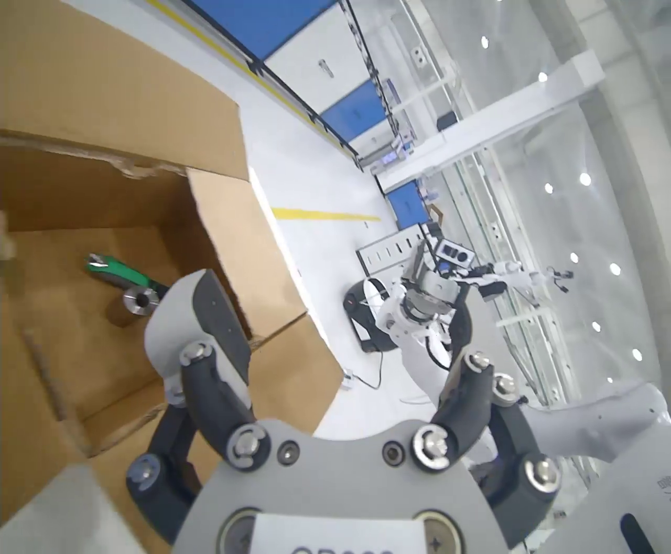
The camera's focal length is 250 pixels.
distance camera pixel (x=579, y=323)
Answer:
623.0 cm
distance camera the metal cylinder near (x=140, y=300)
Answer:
29.5 cm
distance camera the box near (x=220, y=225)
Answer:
31.8 cm
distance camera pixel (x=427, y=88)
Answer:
555.5 cm
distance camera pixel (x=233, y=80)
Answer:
207.3 cm
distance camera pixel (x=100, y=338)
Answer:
28.3 cm
